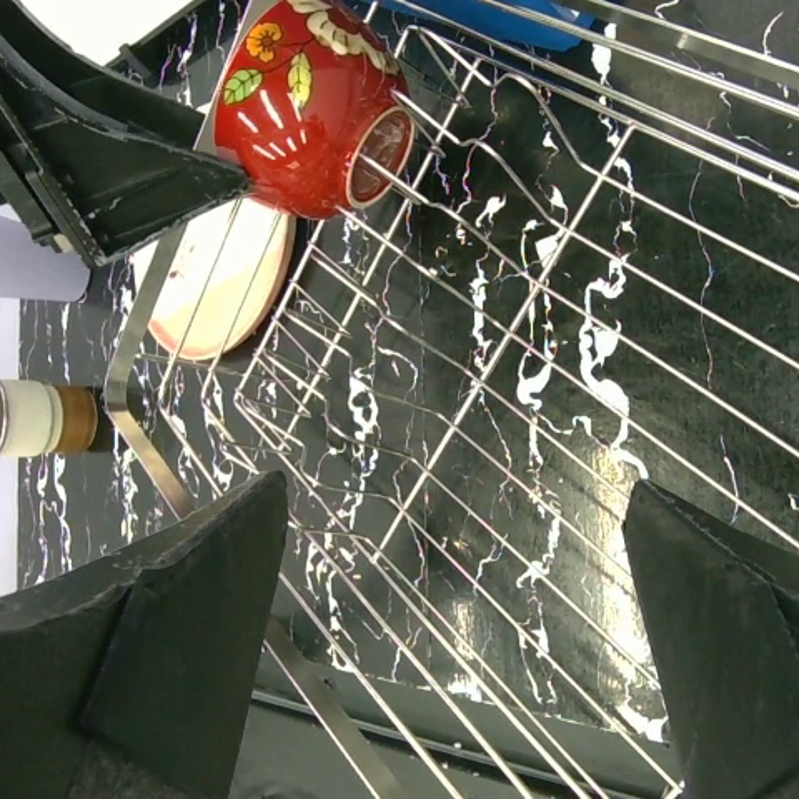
[INFO] left or right from the fingertips to the plate at pixel (230, 267): Left.
[INFO] fingertips to the red leaf-patterned bowl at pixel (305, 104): 9.2 inches.
[INFO] the plate at pixel (230, 267) ahead of fingertips along the tool axis: 13.2 inches.
